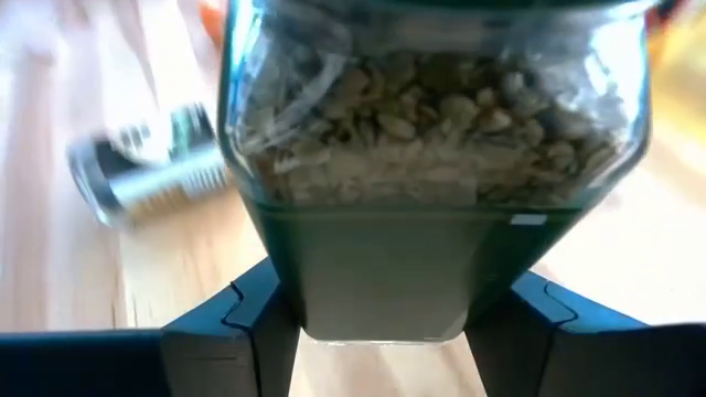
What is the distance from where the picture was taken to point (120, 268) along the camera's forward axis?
0.237m

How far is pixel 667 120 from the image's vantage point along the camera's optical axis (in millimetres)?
319

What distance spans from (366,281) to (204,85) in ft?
1.093

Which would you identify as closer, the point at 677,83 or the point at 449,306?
the point at 449,306

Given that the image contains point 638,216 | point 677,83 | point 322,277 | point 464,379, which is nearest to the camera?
point 322,277

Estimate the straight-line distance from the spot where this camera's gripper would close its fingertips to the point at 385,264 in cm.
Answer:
4.3

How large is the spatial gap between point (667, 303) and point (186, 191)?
0.324 meters

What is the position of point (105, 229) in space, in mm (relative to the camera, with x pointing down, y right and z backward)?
(24, -175, -254)

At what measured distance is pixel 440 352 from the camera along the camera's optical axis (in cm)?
20.9

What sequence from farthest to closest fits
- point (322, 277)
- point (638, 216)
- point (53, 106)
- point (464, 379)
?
1. point (53, 106)
2. point (638, 216)
3. point (464, 379)
4. point (322, 277)

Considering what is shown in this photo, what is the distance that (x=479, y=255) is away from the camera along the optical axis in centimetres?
6.2

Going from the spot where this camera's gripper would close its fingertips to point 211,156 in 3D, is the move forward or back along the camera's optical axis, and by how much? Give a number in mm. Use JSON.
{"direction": "forward", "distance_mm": 129}

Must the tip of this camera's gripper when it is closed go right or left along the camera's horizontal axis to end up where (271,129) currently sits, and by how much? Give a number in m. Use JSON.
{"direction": "left", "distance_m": 0.022}

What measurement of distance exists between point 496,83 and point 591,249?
0.823 feet

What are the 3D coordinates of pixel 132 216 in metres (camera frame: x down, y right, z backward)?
(0.014, -0.149, -0.244)

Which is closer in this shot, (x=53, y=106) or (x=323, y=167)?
(x=323, y=167)

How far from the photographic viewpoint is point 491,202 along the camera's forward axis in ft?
0.176

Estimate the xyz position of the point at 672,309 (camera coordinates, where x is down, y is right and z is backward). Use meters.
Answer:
(0.071, 0.203, -0.223)

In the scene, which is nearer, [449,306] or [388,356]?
[449,306]

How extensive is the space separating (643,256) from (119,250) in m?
0.361

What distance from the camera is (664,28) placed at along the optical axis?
0.992ft

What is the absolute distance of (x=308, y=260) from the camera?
0.066 m

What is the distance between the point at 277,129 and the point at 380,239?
2.4 centimetres

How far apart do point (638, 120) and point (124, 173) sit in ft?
0.819

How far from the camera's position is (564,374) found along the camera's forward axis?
0.191ft

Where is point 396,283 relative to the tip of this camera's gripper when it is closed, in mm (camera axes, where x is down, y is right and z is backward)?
(-1, -1, 36)

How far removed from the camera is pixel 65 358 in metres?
0.034
